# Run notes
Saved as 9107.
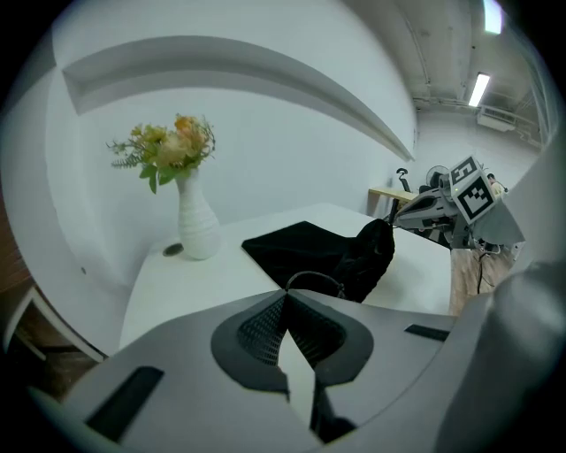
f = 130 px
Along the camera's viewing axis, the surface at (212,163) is 51.9 centimeters out.
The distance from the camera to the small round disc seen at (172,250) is 31.3 centimeters.
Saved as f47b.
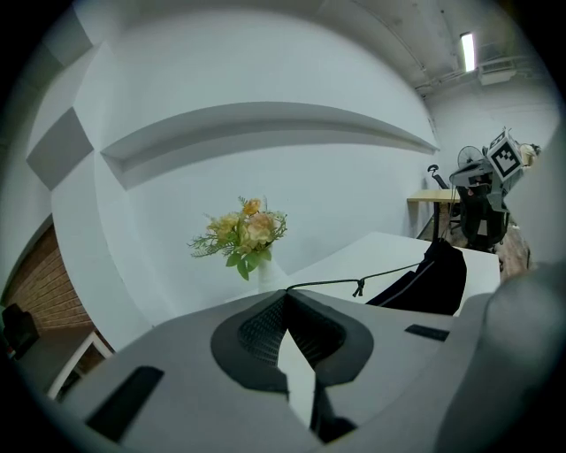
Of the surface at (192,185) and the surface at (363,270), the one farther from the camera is the surface at (192,185).
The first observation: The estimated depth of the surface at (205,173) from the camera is 51.7 centimeters.
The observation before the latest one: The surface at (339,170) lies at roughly 102.4 centimeters from the camera.
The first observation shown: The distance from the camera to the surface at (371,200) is 163.3 centimeters.
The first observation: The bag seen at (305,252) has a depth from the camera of 31.7 centimeters.
